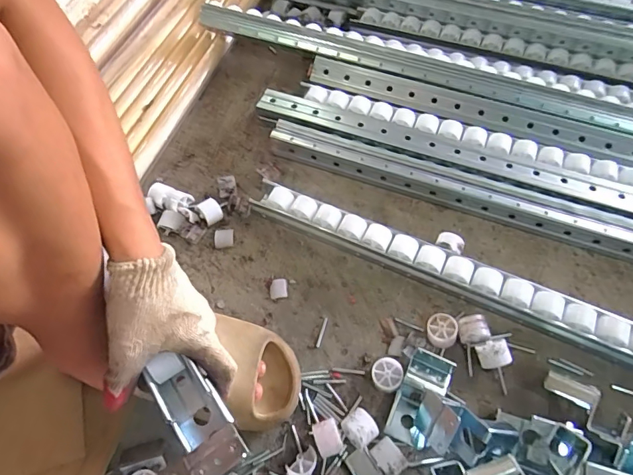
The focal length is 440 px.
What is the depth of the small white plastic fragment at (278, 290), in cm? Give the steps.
Edges: (278, 278), (278, 299)
Actual span ~ 2.8 cm
Span in the image = 299 - 278 = 21 px
Distance = focal length * actual span / span in the image = 440 * 2.8 / 21 = 58.7 cm
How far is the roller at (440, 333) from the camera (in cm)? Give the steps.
Edges: (442, 312), (442, 349)
Actual span ~ 4.4 cm
Span in the image = 349 - 312 = 37 px
Distance = focal length * actual span / span in the image = 440 * 4.4 / 37 = 52.3 cm
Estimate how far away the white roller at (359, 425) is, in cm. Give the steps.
Edges: (347, 415), (372, 441)
Actual span ~ 3.9 cm
Span in the image = sqrt((372 - 347)**2 + (441 - 415)**2) = 36 px
Distance = focal length * actual span / span in the image = 440 * 3.9 / 36 = 47.7 cm
